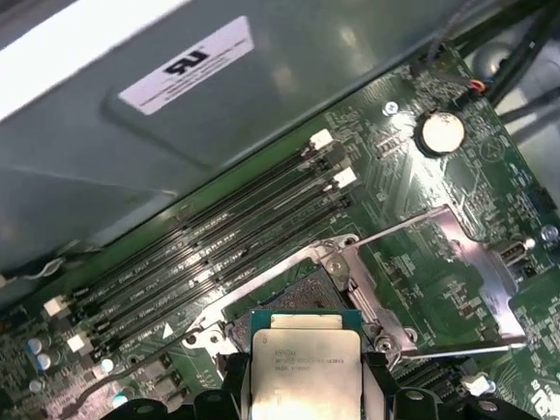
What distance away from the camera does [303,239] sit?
0.19 metres

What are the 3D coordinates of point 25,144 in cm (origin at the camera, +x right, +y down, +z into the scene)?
(-4.9, -1.3, 7.3)

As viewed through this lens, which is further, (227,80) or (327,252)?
(327,252)

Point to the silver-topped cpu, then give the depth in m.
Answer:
[305, 372], 0.148 m

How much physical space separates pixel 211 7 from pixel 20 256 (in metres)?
0.13

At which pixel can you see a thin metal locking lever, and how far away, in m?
(117, 377), 0.195 m

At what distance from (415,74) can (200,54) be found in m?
0.14

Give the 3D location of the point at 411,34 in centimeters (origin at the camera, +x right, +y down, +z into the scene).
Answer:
(5.5, -7.4, 16.2)

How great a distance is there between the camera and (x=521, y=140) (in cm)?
20.5

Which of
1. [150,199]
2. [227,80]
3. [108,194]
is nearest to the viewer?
[227,80]

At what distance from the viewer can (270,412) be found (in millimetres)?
146

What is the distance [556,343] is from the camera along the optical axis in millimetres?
189

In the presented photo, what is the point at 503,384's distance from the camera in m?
0.19

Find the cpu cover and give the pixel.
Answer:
[498,260]

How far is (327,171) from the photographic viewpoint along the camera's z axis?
7.19 inches

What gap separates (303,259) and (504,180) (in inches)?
4.27

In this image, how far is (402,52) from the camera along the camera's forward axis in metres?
0.18

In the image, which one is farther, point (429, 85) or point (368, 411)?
point (429, 85)

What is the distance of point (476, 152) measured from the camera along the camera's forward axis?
0.627 ft

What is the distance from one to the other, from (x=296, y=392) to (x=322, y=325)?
28 millimetres
